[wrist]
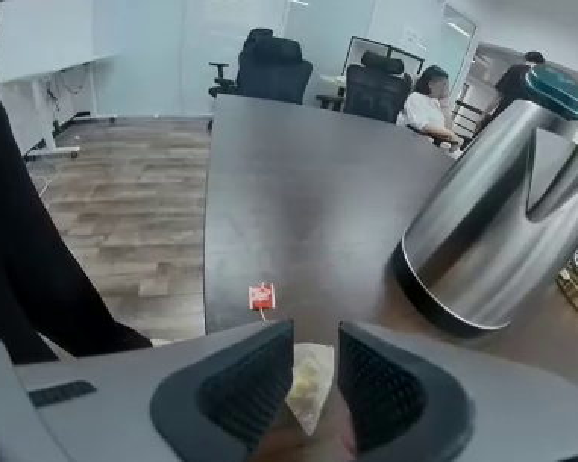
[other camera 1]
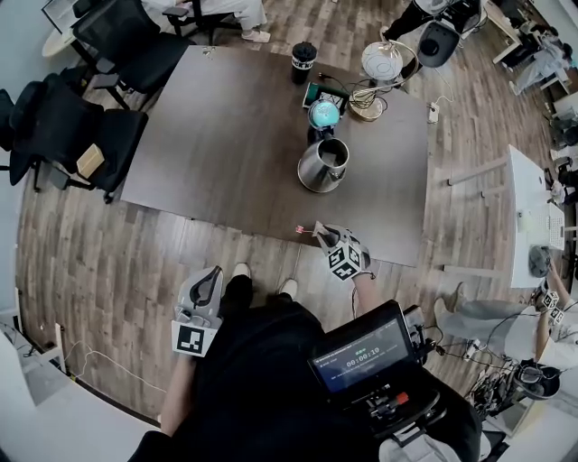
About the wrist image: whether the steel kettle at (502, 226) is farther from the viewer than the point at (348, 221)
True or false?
false
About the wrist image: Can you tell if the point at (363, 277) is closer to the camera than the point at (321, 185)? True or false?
true
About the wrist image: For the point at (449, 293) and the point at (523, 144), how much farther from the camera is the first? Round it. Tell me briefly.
The point at (449, 293) is farther by 0.06m.
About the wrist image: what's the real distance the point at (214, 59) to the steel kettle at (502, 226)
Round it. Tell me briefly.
About 3.08m apart.
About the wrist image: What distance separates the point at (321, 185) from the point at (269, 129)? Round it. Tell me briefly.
It comes to 0.23m.
